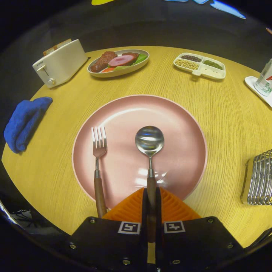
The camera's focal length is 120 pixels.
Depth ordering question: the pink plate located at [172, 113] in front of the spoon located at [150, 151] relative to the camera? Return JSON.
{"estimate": false}

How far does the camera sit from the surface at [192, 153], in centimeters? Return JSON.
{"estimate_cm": 16.6}

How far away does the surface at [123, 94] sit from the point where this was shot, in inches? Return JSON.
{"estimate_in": 10.5}

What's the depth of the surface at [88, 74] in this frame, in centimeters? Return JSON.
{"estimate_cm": 35.2}

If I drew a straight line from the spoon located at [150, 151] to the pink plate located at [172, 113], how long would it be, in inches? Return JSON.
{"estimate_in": 3.5}

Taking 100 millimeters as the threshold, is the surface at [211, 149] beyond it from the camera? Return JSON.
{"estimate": true}

